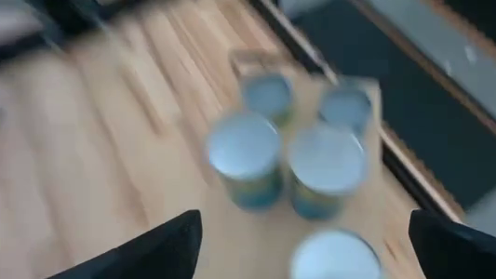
How big is the gap between the gripper tips and the silver-topped can at (336, 270)? Tell me briefly.
=> About 5in.
